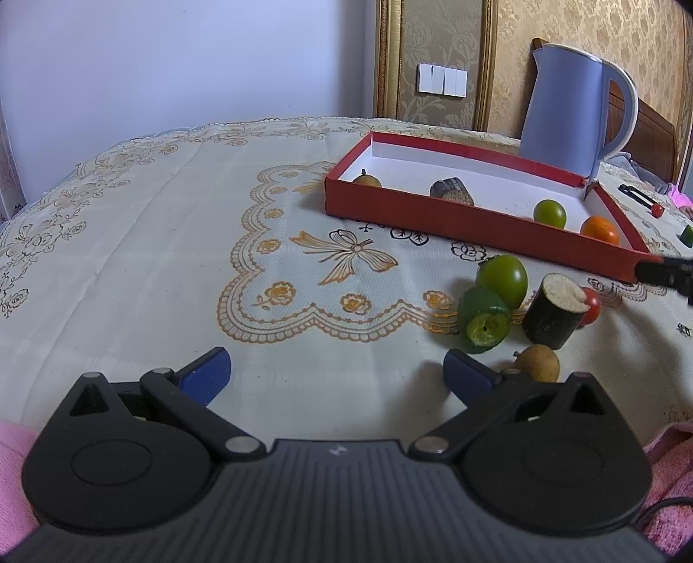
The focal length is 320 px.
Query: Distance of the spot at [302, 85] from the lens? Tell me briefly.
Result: The estimated depth of the spot at [302, 85] from the camera is 81.4 centimetres.
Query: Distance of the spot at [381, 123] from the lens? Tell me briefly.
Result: The estimated depth of the spot at [381, 123] from the camera is 60.2 centimetres.
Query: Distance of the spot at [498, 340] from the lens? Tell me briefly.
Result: The estimated depth of the spot at [498, 340] from the camera is 15.5 centimetres.
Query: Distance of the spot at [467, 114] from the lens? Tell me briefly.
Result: The estimated depth of the spot at [467, 114] from the camera is 88.2 centimetres.
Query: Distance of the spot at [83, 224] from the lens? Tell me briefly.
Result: The estimated depth of the spot at [83, 224] from the camera is 27.1 centimetres.
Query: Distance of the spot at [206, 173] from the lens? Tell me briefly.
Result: The estimated depth of the spot at [206, 173] from the camera is 36.3 centimetres.
